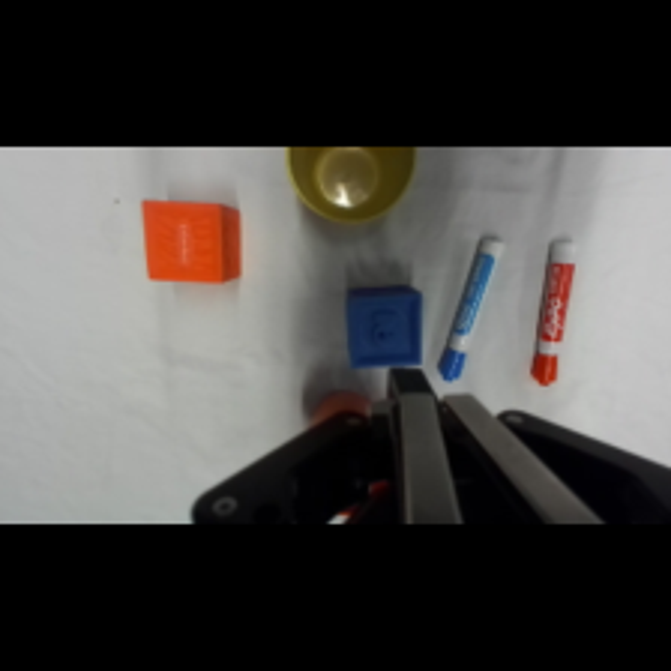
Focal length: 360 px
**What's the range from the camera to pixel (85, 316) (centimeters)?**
32.9 centimeters

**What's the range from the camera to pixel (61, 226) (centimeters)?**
31.1 centimeters

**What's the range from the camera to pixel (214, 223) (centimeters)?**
26.4 centimeters

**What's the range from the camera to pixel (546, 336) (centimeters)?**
32.2 centimeters

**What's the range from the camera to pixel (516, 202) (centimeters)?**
30.7 centimeters

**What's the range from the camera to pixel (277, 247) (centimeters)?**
31.5 centimeters

